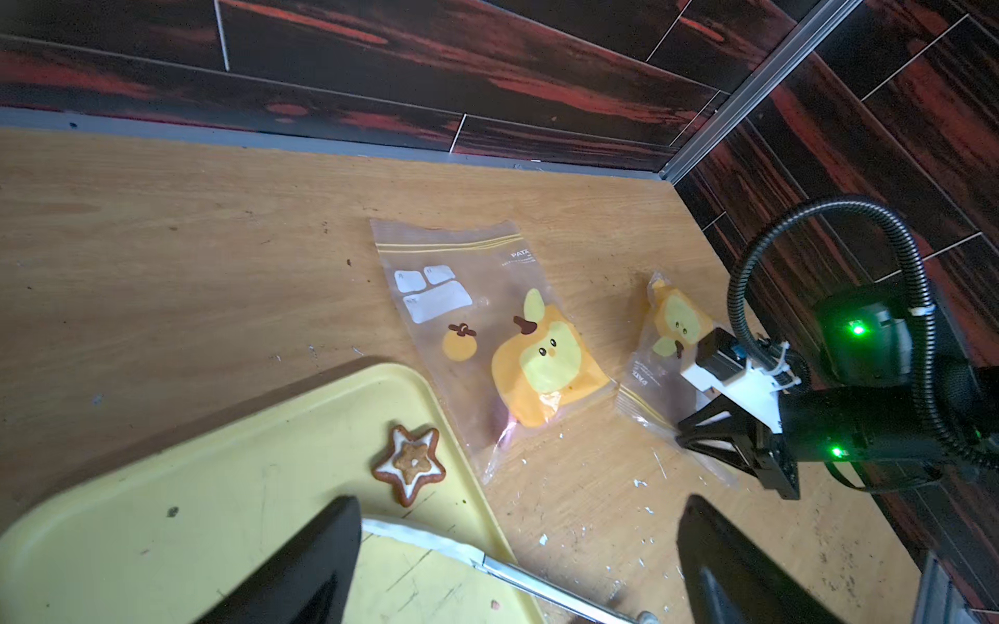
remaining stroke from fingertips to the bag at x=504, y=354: 19.3 centimeters
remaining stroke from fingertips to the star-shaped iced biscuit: 11.3 centimeters
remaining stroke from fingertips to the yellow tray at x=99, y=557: 4.2 centimeters
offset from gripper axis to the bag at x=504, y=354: Left 0.5 centimeters and down 7.6 centimeters
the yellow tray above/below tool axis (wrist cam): Down 9.1 centimeters
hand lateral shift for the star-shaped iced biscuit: Left 7.1 centimeters
